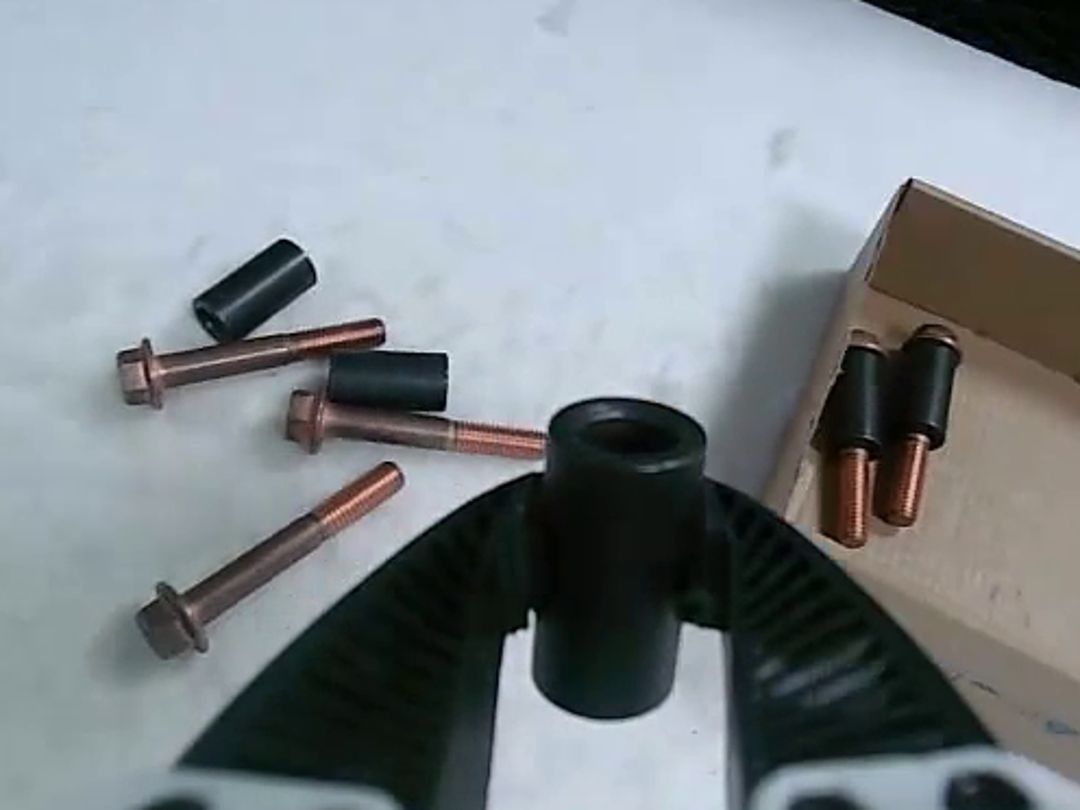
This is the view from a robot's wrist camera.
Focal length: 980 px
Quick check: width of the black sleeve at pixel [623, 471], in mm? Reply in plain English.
From the image, the width of the black sleeve at pixel [623, 471] is estimated at 21 millimetres.

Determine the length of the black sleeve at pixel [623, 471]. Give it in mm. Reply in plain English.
A ruler laid along the black sleeve at pixel [623, 471] would read about 43 millimetres.

